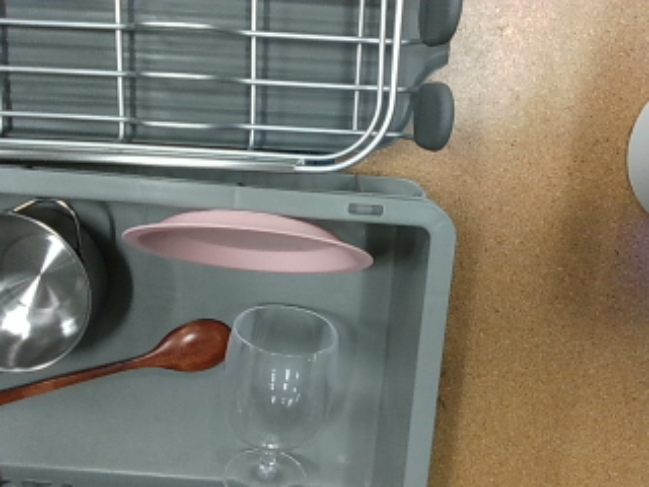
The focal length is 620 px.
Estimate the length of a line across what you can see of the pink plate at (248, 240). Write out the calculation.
Actual span ≈ 14.4 cm
Edge pixels: (133, 228), (367, 254)
Span in the image = √((367 - 133)² + (254 - 228)²) = 235 px
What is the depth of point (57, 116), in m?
0.436
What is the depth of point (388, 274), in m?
0.503
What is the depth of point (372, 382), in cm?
52.4
